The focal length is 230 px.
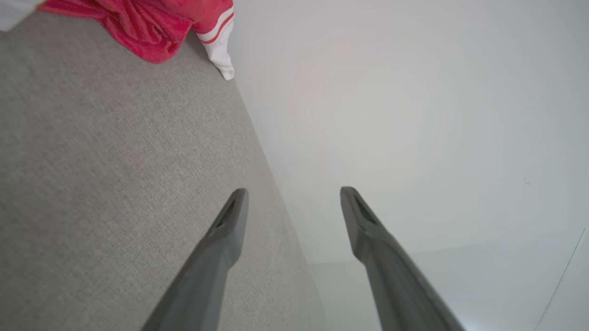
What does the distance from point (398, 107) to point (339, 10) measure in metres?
0.244

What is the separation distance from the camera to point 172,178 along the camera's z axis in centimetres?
19.5

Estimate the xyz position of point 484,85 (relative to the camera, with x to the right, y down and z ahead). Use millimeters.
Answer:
(421, -176, 496)

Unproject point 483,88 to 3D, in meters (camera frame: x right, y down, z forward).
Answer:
(0.420, -0.171, 0.500)

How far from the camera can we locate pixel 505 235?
29.67 inches

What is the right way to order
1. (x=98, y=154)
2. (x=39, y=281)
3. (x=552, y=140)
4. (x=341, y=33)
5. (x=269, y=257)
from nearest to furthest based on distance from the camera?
(x=39, y=281), (x=98, y=154), (x=269, y=257), (x=341, y=33), (x=552, y=140)

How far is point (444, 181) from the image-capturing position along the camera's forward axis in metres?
0.642

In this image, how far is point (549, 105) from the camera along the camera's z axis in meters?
0.512

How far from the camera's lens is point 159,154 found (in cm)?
18.7

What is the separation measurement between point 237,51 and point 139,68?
324 millimetres

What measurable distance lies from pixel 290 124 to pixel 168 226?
41.3 cm

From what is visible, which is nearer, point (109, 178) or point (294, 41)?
point (109, 178)

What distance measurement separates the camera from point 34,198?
0.112m

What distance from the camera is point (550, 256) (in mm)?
789

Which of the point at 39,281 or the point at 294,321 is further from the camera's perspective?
the point at 294,321

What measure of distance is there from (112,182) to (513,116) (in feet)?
2.483

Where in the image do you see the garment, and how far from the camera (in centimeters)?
[151,25], 16.7 centimeters

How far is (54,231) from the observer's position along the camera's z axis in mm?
117
